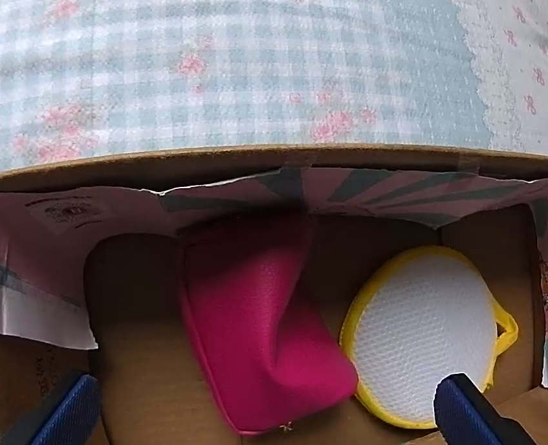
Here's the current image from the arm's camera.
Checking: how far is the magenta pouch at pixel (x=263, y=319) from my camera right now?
Around 15.6 cm
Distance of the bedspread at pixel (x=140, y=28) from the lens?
Around 21.3 cm
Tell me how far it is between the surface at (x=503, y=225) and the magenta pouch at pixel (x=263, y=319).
Around 18.3 cm
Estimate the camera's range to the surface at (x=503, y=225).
Around 23.9 cm
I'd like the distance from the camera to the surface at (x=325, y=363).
Around 17.4 cm
